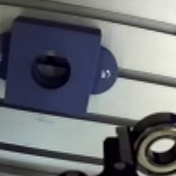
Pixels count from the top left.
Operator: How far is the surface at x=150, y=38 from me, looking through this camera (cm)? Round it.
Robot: About 31 cm
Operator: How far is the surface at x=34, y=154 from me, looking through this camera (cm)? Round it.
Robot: About 36 cm
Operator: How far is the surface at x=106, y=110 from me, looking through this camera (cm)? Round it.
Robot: About 34 cm
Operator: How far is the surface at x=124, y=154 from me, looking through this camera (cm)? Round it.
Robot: About 15 cm
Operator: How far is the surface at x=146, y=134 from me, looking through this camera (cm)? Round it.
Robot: About 17 cm
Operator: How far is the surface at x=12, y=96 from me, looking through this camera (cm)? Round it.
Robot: About 30 cm
